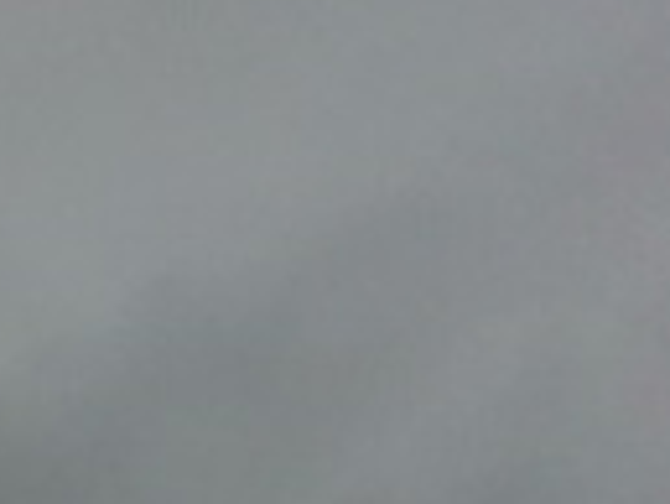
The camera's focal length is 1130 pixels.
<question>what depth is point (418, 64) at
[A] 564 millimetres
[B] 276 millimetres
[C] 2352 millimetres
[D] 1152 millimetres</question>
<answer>B</answer>
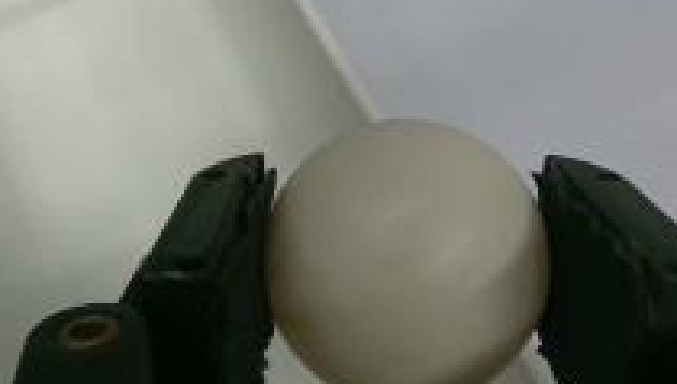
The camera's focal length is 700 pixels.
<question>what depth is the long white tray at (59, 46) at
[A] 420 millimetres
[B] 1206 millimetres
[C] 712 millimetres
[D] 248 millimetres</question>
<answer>D</answer>
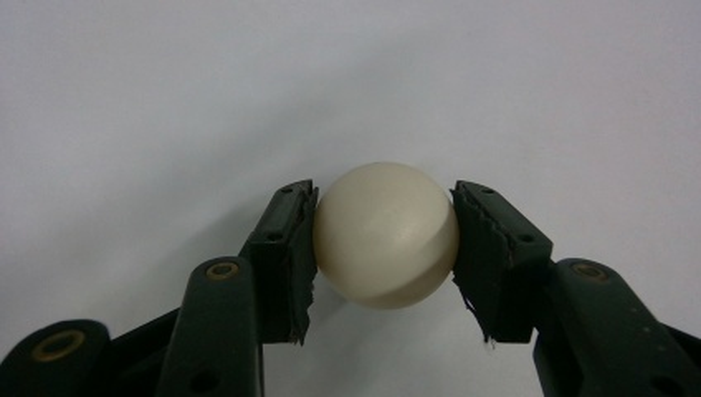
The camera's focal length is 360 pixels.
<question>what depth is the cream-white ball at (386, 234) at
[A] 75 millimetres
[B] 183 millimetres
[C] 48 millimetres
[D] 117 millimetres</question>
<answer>A</answer>
